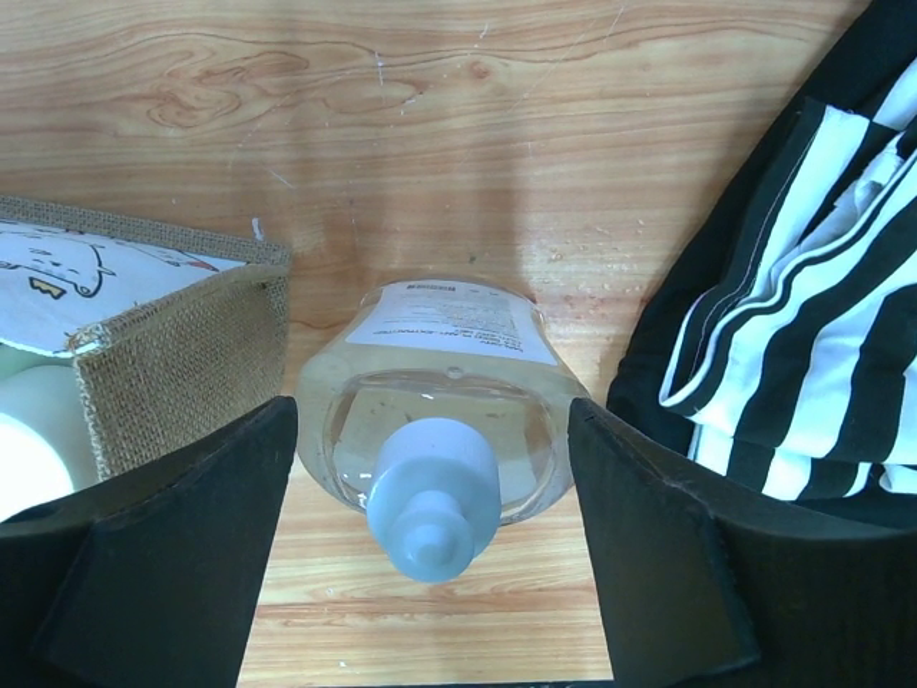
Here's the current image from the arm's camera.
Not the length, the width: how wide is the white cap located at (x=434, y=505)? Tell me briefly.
Best guess: 1.2 in.
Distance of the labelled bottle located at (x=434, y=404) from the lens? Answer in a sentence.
The camera is 5.8 in from the labelled bottle located at (x=434, y=404).
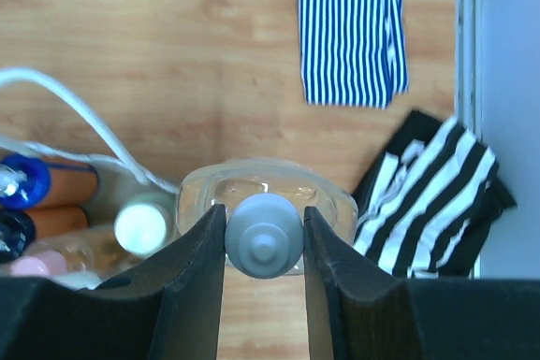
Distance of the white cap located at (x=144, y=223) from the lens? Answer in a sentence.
The camera is 13.6 in from the white cap located at (x=144, y=223).
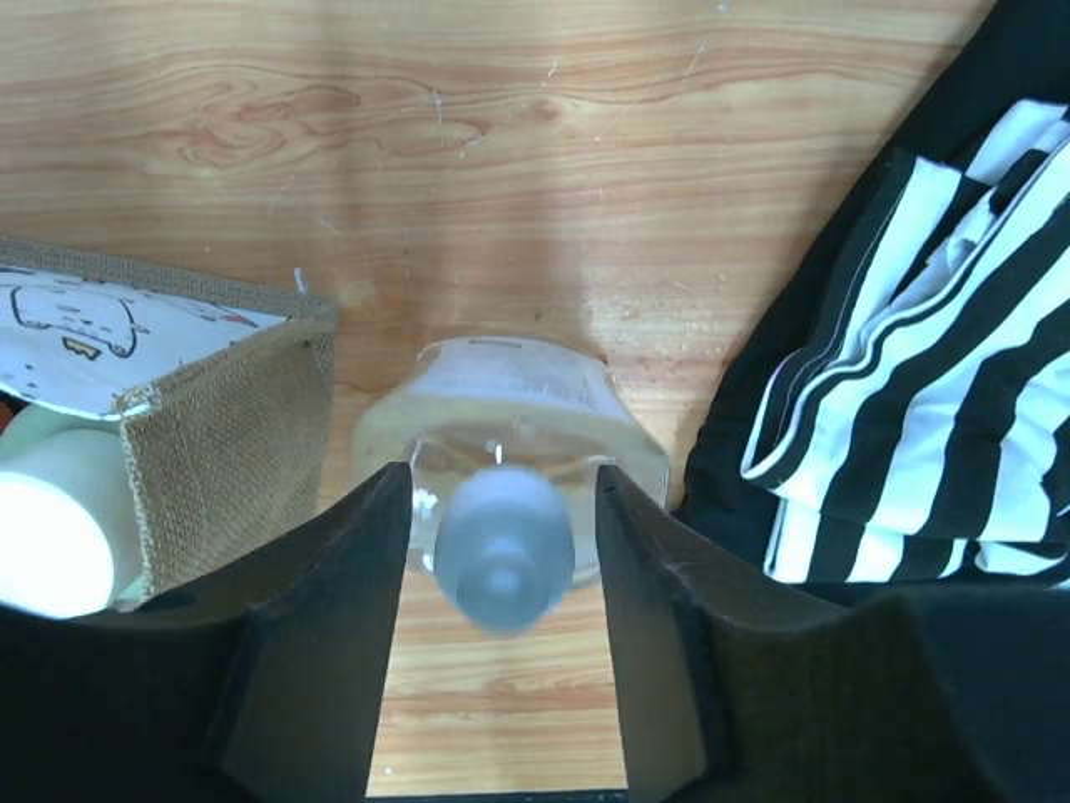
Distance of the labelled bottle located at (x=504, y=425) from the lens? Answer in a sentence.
The camera is 7.1 in from the labelled bottle located at (x=504, y=425).
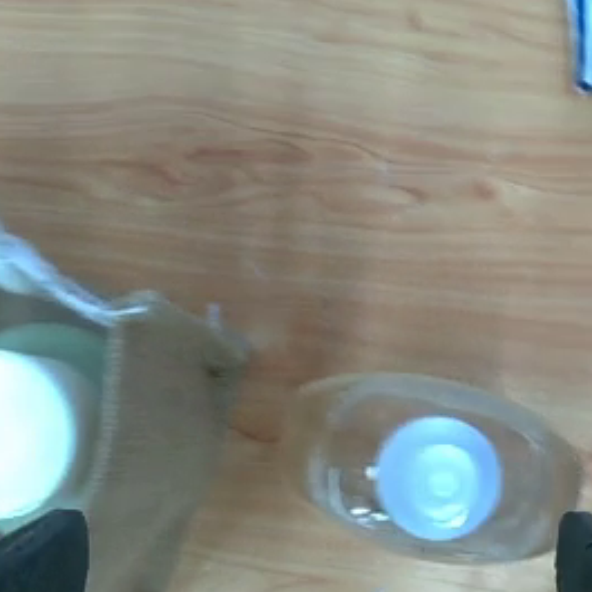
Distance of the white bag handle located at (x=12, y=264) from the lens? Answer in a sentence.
The camera is 9.7 in from the white bag handle located at (x=12, y=264).
